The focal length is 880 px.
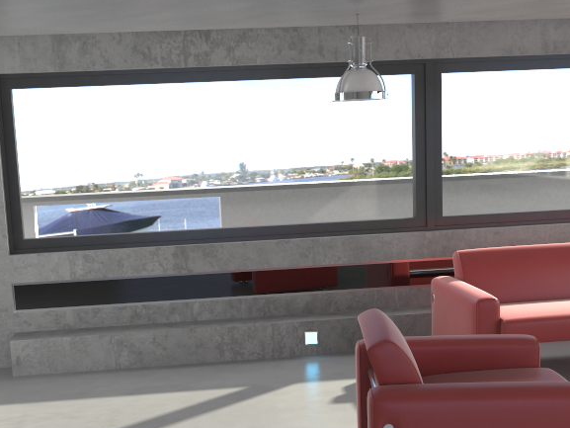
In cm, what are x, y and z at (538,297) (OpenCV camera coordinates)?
(203, 67, 708)

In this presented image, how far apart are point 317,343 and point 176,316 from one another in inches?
49.1

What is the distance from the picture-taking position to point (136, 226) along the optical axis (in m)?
7.59

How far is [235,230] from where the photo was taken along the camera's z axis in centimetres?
767

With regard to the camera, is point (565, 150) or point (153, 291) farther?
point (565, 150)

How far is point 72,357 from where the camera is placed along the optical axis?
713 cm

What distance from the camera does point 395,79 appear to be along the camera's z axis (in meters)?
7.83

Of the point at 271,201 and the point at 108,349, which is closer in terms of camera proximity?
the point at 108,349

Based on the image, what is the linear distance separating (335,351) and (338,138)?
1.86m

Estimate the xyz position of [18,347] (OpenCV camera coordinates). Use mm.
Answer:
(-2189, 1092, 7053)

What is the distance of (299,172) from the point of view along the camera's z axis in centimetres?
776

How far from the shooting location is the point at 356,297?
7784 mm

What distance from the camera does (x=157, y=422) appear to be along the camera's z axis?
227 inches

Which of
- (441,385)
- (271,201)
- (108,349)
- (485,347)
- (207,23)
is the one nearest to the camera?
(441,385)

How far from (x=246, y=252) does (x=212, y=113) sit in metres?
1.23

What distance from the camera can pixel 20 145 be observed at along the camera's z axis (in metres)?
7.38

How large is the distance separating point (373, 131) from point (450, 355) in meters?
3.23

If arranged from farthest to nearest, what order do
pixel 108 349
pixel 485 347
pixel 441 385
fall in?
pixel 108 349 > pixel 485 347 > pixel 441 385

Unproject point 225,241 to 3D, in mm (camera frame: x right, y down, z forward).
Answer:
(-518, 242, 7639)

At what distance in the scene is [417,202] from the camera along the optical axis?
789cm

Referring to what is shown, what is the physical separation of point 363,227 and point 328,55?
152 cm

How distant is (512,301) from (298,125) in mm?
2350

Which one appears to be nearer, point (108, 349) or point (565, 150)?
point (108, 349)
